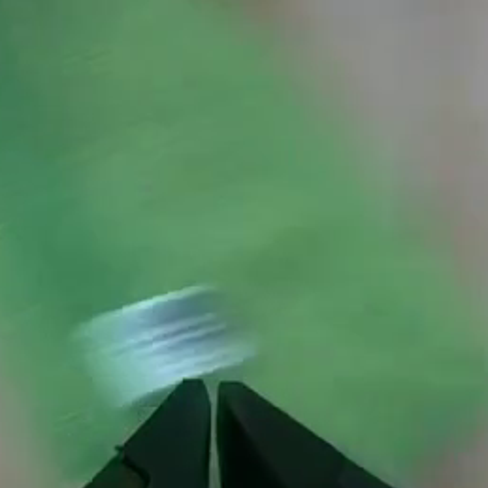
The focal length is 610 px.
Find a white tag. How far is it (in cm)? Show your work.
Position in the image: (159, 341)
Edges: (91, 369), (221, 320)
Size in pixels = √((221 − 91)² + (369 − 320)²) = 139 px
True size ≈ 3.5 cm
Depth = focal length × true size ÷ size in pixels = 610 × 3.5 ÷ 139 = 15.4 cm
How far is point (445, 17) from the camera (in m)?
0.207
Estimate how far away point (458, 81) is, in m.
0.198
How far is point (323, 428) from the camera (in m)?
0.150
